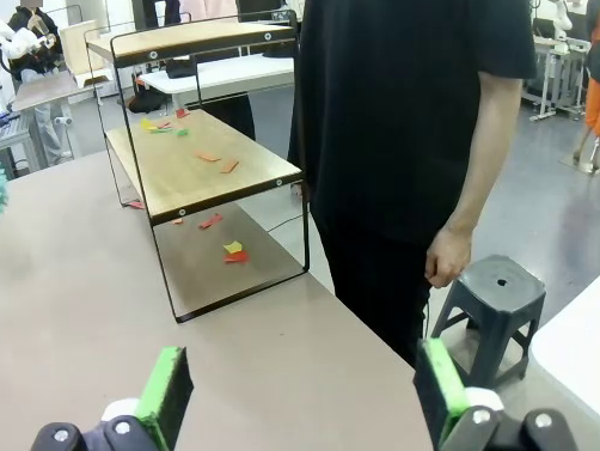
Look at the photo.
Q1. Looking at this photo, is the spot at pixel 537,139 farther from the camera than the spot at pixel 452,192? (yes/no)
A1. yes

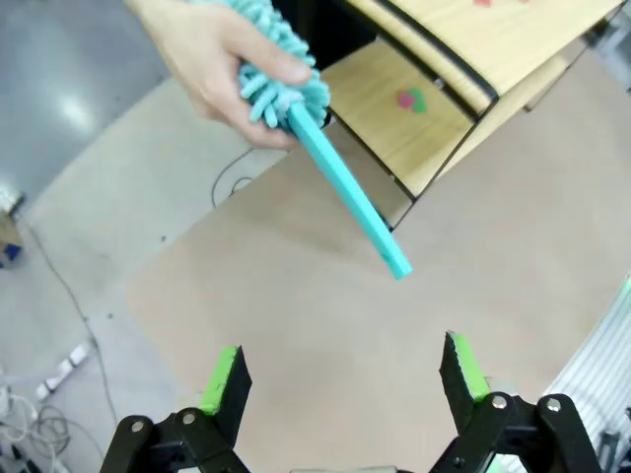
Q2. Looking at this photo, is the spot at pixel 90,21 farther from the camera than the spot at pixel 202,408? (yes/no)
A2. yes

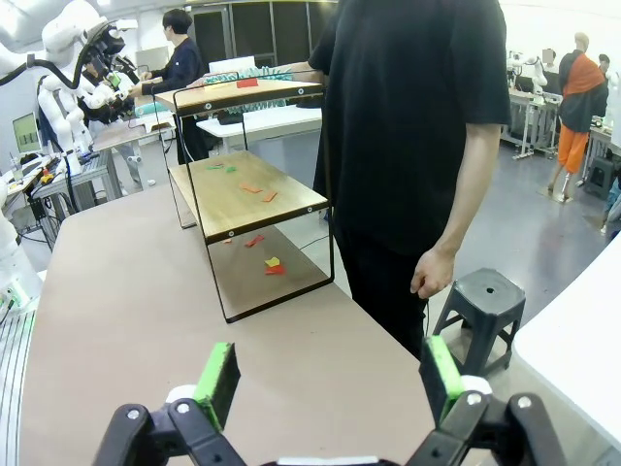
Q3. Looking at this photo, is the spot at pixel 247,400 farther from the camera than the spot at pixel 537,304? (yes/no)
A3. no

